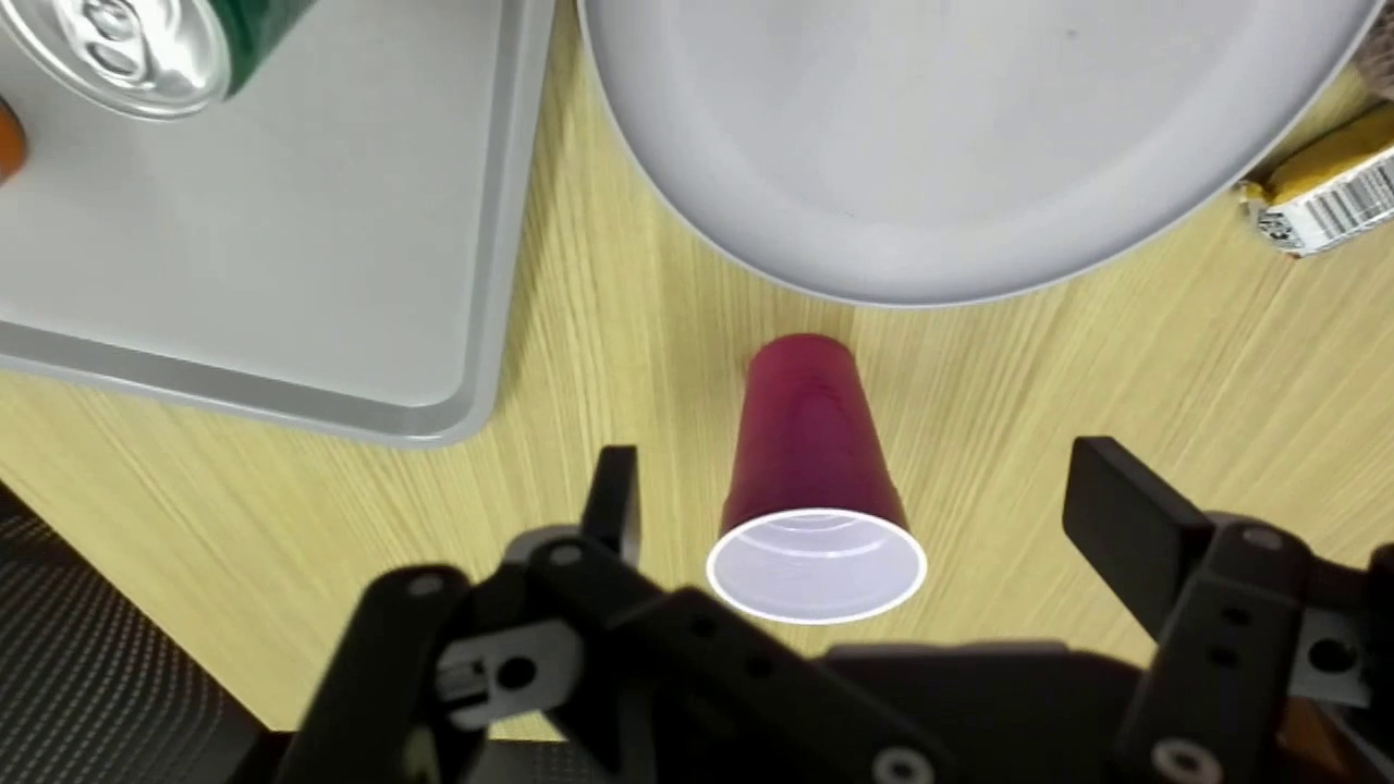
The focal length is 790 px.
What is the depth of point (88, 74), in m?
0.200
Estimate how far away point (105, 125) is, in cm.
32.6
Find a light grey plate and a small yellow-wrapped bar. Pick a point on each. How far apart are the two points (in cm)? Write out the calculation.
Light grey plate: pixel (926, 175), depth ~ 32.8 cm
Small yellow-wrapped bar: pixel (1323, 192), depth ~ 30.2 cm
Offset in the image plane ~ 14.4 cm
Depth offset = 32.8 - 30.2 = 2.6 cm
Total distance = sqrt(offset in the image plane**2 + depth offset**2) = sqrt(14.4**2 + 2.6**2) = 14.6 cm
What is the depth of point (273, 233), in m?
0.363
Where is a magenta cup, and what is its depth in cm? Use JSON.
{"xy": [810, 437], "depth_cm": 34.5}
